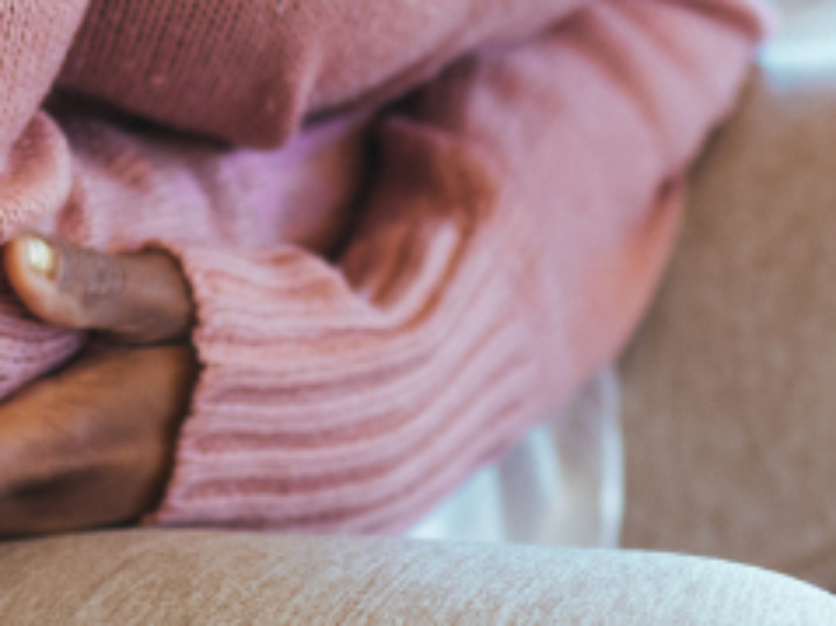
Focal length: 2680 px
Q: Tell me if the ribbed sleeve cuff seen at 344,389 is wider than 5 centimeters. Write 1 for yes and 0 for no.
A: 1
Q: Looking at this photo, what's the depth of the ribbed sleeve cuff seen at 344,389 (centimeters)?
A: About 71.0 centimeters.
